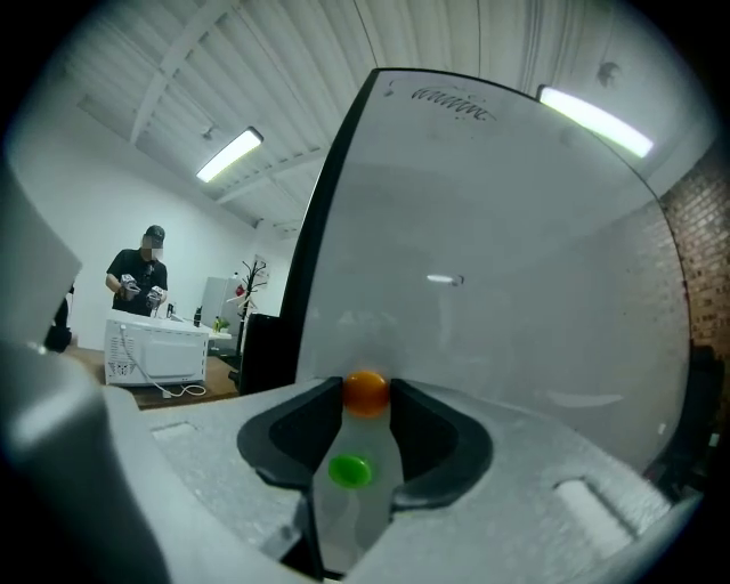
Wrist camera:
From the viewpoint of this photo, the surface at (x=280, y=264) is 140.5 in away.
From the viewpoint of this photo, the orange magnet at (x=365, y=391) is 3.8 in away.
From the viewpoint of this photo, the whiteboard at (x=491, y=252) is 3.9 in away.
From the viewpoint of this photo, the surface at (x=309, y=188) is 85.5 in away.
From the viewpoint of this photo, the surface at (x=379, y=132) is 5.4 in away.
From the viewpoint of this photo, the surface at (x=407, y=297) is 3.9 in away.
